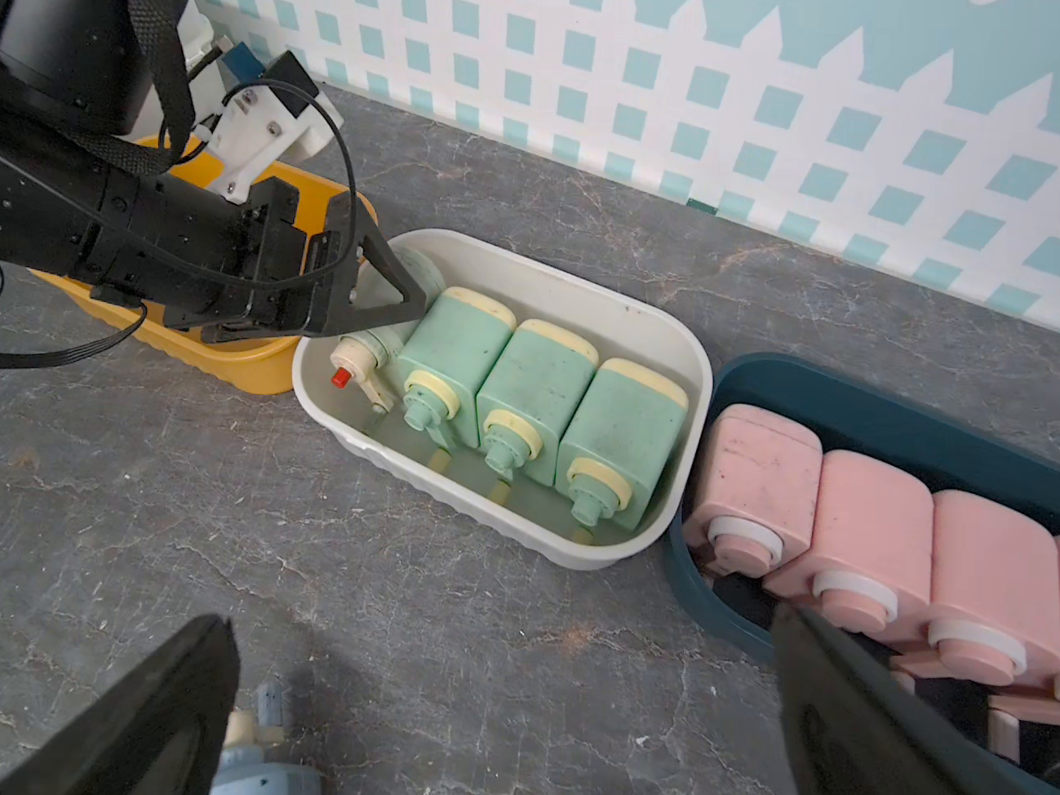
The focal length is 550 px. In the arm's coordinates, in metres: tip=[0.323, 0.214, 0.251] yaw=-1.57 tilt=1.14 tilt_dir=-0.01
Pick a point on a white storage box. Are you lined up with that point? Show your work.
White storage box: pixel (627, 328)
Spot straight below the gripper: (491, 765)
Gap right in the image: about 0.092 m
Gap up in the image: about 0.233 m
Image right, in the arm's axes = (cos(yaw), sin(yaw)) = (cos(-1.57), sin(-1.57)) = (0.001, -1.000)
Image up, in the arm's axes = (-sin(yaw), cos(yaw)) = (1.000, 0.001)
Move = gap right * image right + gap up * image up = 0.092 * (0.001, -1.000) + 0.233 * (1.000, 0.001) = (0.233, -0.092) m
Target = tip + move = (0.323, 0.214) + (0.233, -0.092) = (0.556, 0.122) m
Distance to move = sqrt(0.233^2 + (-0.092)^2) = 0.251 m
Lined up (within 0.02 m)? 0.251 >= 0.02, so no
